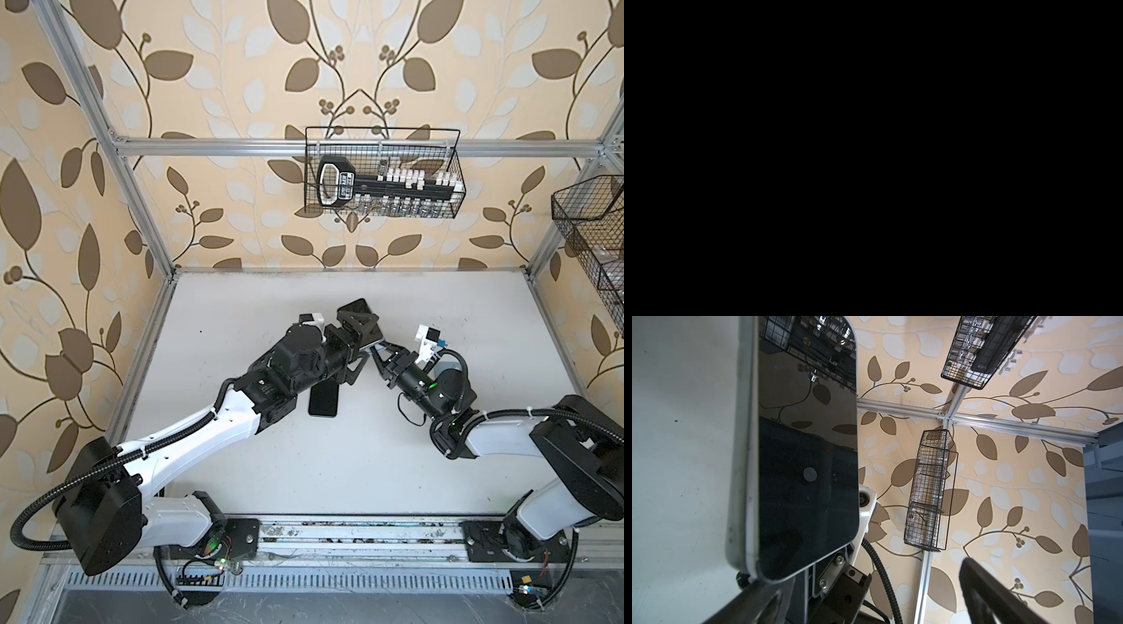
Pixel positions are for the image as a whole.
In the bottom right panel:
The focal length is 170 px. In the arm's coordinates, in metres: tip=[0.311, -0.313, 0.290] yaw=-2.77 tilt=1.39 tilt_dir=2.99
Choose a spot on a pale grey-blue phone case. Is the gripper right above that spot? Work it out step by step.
Pale grey-blue phone case: pixel (740, 449)
Going straight down, the gripper lands at: (832, 555)
Gap right in the image ≈ 0.019 m, after correcting for the viewing angle (in raw pixels, the point is left of the landing spot)
Gap up in the image ≈ 0.058 m
Image right, in the arm's axes = (cos(yaw), sin(yaw)) = (cos(-2.77), sin(-2.77)) = (-0.932, -0.363)
Image up, in the arm's axes = (-sin(yaw), cos(yaw)) = (0.363, -0.932)
Move = gap right × image right + gap up × image up = 0.019 × (-0.932, -0.363) + 0.058 × (0.363, -0.932) = (0.003, -0.061) m
Goal = tip + move = (0.311, -0.313) + (0.003, -0.061) = (0.314, -0.374) m
Distance to move = √(0.003² + (-0.061)²) = 0.061 m
Lined up (within 0.02 m)? 0.061 ≥ 0.02, so no
